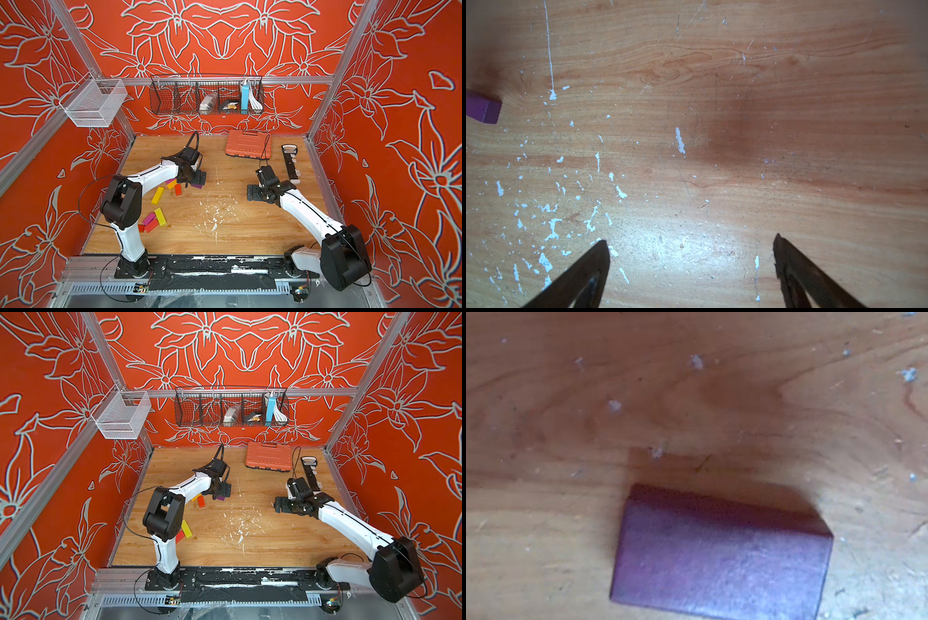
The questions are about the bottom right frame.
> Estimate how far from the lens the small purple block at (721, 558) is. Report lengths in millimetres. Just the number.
126
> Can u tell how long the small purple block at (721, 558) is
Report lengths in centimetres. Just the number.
5.9
